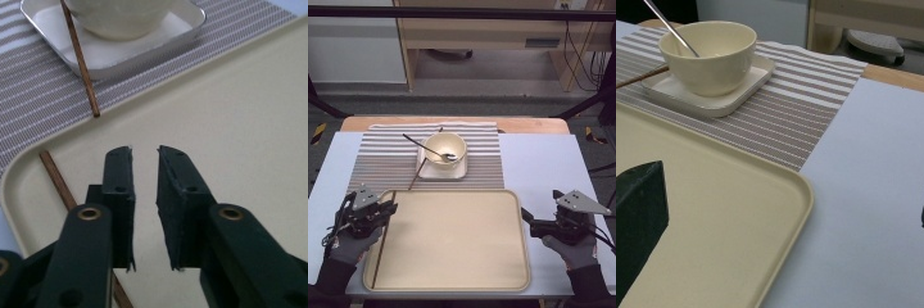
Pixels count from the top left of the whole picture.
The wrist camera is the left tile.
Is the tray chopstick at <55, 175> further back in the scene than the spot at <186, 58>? no
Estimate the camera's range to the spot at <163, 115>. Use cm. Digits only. 21.6
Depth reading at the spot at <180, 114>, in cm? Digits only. 21.9
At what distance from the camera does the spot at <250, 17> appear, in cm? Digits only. 31.7
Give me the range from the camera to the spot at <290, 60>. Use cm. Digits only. 27.1
